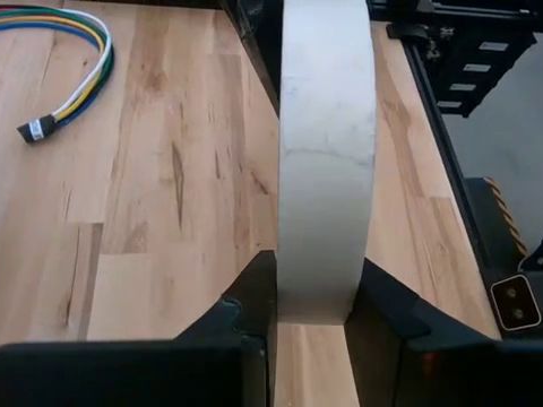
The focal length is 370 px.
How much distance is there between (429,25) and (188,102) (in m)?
0.380

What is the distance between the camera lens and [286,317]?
0.085 m

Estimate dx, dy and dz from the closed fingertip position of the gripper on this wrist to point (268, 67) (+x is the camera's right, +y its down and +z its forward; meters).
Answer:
(-0.014, -0.068, 0.020)

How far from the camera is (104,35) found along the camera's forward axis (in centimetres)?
44.8

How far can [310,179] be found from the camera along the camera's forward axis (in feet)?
0.227

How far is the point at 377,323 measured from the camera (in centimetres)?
7.0

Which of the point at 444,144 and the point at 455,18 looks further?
the point at 455,18

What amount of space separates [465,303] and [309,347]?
0.522 feet

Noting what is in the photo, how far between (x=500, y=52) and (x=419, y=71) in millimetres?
199

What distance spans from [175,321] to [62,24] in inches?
15.60

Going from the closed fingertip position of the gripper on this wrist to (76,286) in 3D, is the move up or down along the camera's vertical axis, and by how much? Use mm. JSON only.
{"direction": "down", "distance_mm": 51}

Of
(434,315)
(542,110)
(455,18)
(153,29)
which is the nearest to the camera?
(434,315)

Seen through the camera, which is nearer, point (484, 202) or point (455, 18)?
point (455, 18)

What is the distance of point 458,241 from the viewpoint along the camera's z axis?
37.4 centimetres

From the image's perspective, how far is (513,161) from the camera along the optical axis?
1.561m

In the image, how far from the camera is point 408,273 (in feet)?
1.155

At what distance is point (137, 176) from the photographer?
14.59 inches

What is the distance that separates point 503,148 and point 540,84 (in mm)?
566

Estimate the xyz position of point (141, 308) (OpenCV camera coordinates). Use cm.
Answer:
(-10.9, 8.9, 31.1)

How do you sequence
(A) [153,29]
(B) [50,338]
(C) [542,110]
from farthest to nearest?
(C) [542,110], (A) [153,29], (B) [50,338]

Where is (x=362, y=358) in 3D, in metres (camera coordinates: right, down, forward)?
(0.020, 0.034, 0.080)

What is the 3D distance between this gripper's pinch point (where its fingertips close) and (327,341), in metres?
0.231

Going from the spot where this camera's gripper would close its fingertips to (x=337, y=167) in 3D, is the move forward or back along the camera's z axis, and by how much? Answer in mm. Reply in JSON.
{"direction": "back", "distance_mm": 40}

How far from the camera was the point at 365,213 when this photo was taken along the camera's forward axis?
0.234 ft

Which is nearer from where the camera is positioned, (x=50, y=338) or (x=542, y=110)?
(x=50, y=338)

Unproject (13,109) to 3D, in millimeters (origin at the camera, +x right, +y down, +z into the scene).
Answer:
(-274, -100, 393)

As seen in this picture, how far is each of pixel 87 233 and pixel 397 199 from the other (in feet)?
1.015
